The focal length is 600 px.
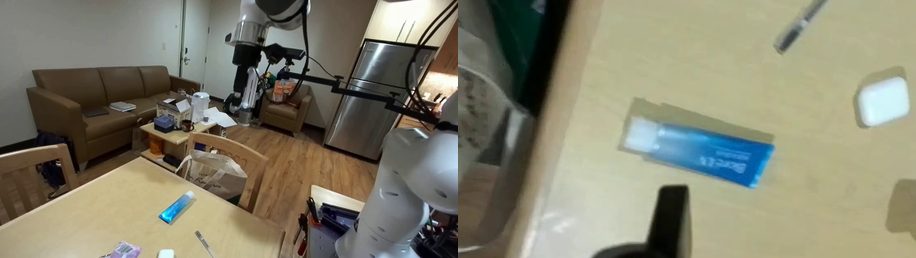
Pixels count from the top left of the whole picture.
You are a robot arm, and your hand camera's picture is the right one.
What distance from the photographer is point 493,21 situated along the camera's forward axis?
0.662 meters

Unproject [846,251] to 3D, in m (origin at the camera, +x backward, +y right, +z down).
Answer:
(-0.673, 0.183, 0.141)

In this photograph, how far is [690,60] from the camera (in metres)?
0.574

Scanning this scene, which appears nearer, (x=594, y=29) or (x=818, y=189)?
(x=594, y=29)

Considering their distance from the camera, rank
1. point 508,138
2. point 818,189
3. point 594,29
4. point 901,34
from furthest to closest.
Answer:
point 508,138
point 818,189
point 901,34
point 594,29

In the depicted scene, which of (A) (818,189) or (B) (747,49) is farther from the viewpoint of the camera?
(A) (818,189)

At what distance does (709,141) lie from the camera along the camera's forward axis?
581mm

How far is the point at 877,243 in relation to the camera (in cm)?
67.6

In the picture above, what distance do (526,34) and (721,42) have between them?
0.910 ft

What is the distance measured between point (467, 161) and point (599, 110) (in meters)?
0.134

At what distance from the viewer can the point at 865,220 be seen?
0.663m

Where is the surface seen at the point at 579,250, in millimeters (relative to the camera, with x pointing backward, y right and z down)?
(-624, -109, 125)

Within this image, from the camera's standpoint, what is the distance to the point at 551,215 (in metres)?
0.607

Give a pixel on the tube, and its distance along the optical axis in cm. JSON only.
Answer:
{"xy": [707, 153], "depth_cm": 58.7}

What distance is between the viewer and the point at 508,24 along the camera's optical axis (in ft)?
2.297

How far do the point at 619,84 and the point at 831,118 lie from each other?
0.219 m

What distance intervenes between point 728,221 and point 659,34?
21.3 cm

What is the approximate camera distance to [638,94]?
0.577m
